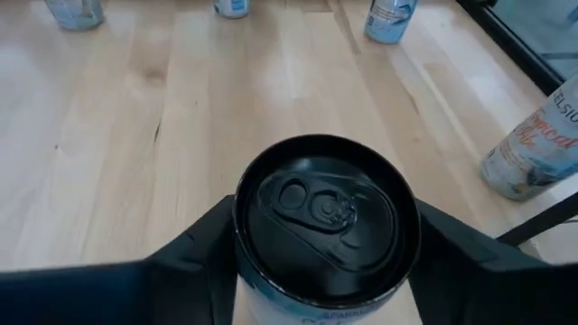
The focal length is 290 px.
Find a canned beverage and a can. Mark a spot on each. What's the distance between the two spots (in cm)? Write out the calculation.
Canned beverage: at (326, 216), depth ≈ 9.0 cm
Can: at (533, 159), depth ≈ 24.5 cm
Gap in the image plane ≈ 19.7 cm
Depth gap = 24.5 - 9.0 = 15.5 cm
Straight-line distance = √(gap in the image plane² + depth gap²) = √(19.7² + 15.5²) = 25.1 cm
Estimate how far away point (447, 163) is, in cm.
30.0
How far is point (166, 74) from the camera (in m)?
0.339
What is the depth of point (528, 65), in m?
0.403
